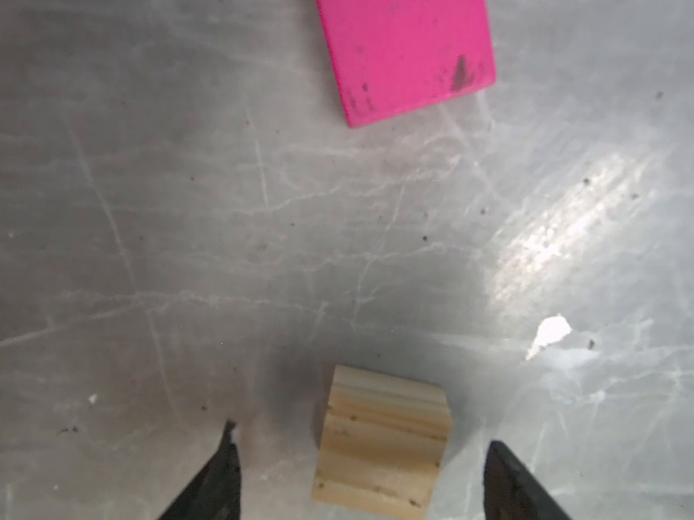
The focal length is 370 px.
(1) Tell me the distance from the camera to the spot at (569, 107). Answer in centimeters.
Solution: Approximately 8.0 centimeters.
(2) is the camera less than 20 centimeters away from the spot at (120, 476)
Solution: Yep.
(3) If I'm looking through this camera, how far away is the spot at (487, 212)? Answer in centimeters.
Solution: Approximately 8.8 centimeters.
(4) camera to the spot at (643, 297) distance pls
Answer in centimeters.
Solution: Approximately 9.0 centimeters.
